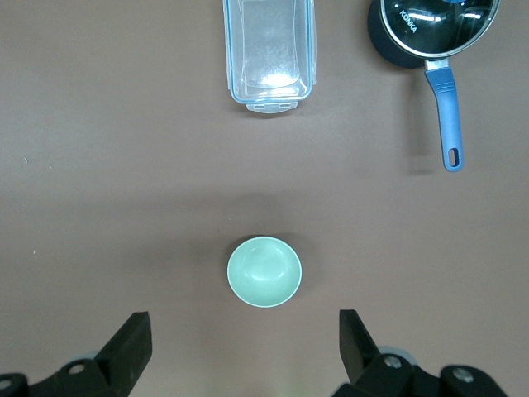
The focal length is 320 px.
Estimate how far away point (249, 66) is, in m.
0.53
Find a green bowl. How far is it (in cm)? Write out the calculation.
Pixel: (263, 265)
Edge pixels: (227, 272), (301, 272)
Span in the image = 301 − 227 = 74 px
Actual span ≈ 13.6 cm
Distance = focal length × actual span ÷ span in the image = 320 × 13.6 ÷ 74 = 58.8 cm
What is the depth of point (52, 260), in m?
0.64
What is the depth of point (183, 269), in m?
0.63
